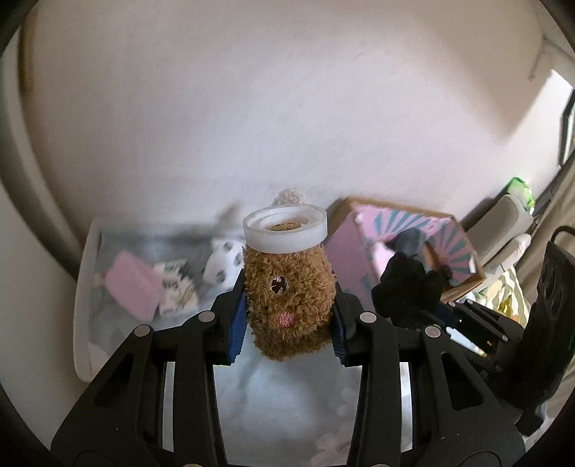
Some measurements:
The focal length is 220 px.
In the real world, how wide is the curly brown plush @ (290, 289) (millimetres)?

~37 mm.

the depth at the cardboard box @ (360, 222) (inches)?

~11 in.

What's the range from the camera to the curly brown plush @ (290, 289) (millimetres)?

~91 mm.

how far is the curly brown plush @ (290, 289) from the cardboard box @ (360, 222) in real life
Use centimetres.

~22 cm.

